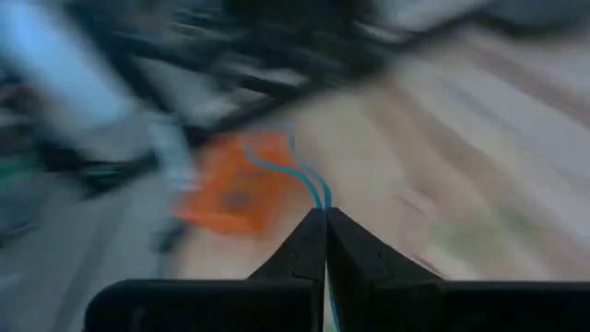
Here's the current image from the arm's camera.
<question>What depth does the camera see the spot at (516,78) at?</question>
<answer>Roughly 38.2 cm from the viewpoint.</answer>
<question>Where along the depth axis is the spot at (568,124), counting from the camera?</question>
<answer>About 30.7 cm from the camera.</answer>
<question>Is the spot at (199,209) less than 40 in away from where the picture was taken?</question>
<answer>Yes.</answer>
